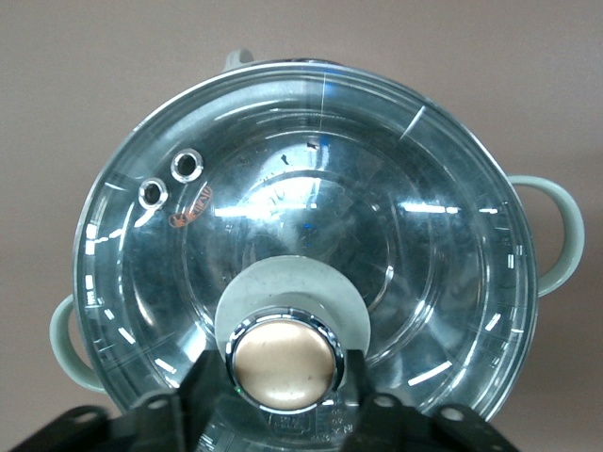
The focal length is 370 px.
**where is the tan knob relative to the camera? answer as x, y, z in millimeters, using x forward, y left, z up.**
(136, 8, -48)

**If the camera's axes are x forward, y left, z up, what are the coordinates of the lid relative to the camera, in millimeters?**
(191, -10, 35)

